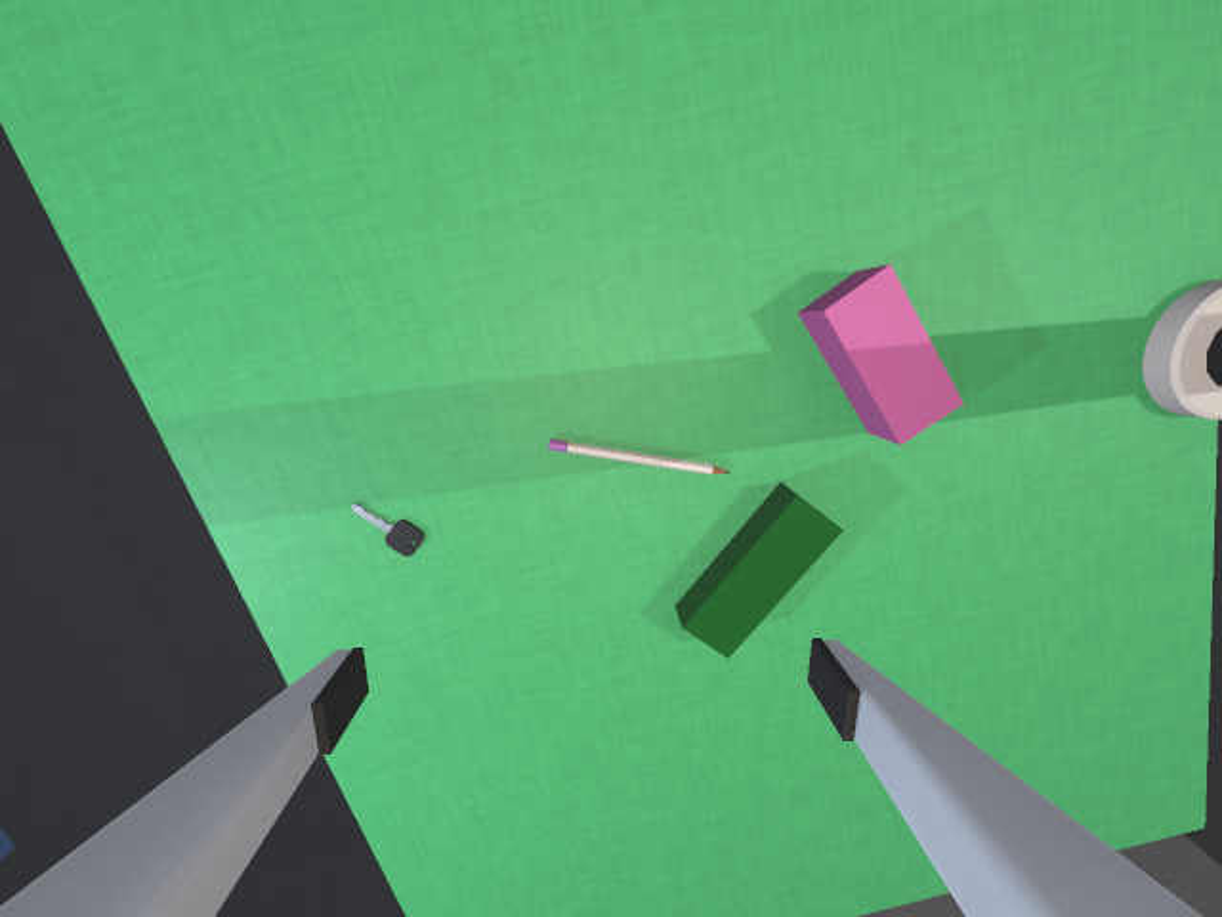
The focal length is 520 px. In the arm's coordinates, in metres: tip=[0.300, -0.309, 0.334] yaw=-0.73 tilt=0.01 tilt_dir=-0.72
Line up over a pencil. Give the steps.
Pencil: pixel (634, 457)
Spot straight below the gripper: (587, 441)
Error right in the image ≈ 0.031 m
Error up in the image ≈ -0.010 m
Image right, in the arm's axes = (cos(yaw), sin(yaw)) = (cos(-0.73), sin(-0.73)) = (0.745, -0.667)
Image up, in the arm's axes = (-sin(yaw), cos(yaw)) = (0.667, 0.745)
Move = error right · image right + error up · image up = 0.031 · (0.745, -0.667) + (-0.010) · (0.667, 0.745) = (0.016, -0.028) m
Target = tip + move = (0.300, -0.309) + (0.016, -0.028) = (0.316, -0.337) m
Length of the move = √(0.016² + (-0.028)²) = 0.032 m
Lined up already (within 0.02 m)? 0.032 ≥ 0.02, so no
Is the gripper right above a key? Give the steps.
Key: pixel (396, 533)
Spot straight below the gripper: (587, 441)
Error right in the image ≈ -0.131 m
Error up in the image ≈ -0.062 m
Image right, in the arm's axes = (cos(yaw), sin(yaw)) = (cos(-0.73), sin(-0.73)) = (0.745, -0.667)
Image up, in the arm's axes = (-sin(yaw), cos(yaw)) = (0.667, 0.745)
Move = error right · image right + error up · image up = -0.131 · (0.745, -0.667) + (-0.062) · (0.667, 0.745) = (-0.139, 0.041) m
Target = tip + move = (0.300, -0.309) + (-0.139, 0.041) = (0.161, -0.268) m
Length of the move = √((-0.139)² + 0.041²) = 0.145 m
Lined up (within 0.02 m)? 0.145 ≥ 0.02, so no
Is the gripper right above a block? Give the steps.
Block: pixel (755, 570)
Spot straight below the gripper: (587, 441)
Error right in the image ≈ 0.109 m
Error up in the image ≈ -0.081 m
Image right, in the arm's axes = (cos(yaw), sin(yaw)) = (cos(-0.73), sin(-0.73)) = (0.745, -0.667)
Image up, in the arm's axes = (-sin(yaw), cos(yaw)) = (0.667, 0.745)
Move = error right · image right + error up · image up = 0.109 · (0.745, -0.667) + (-0.081) · (0.667, 0.745) = (0.027, -0.133) m
Target = tip + move = (0.300, -0.309) + (0.027, -0.133) = (0.327, -0.442) m
Length of the move = √(0.027² + (-0.133)²) = 0.136 m
Lined up (within 0.02 m)? 0.136 ≥ 0.02, so no
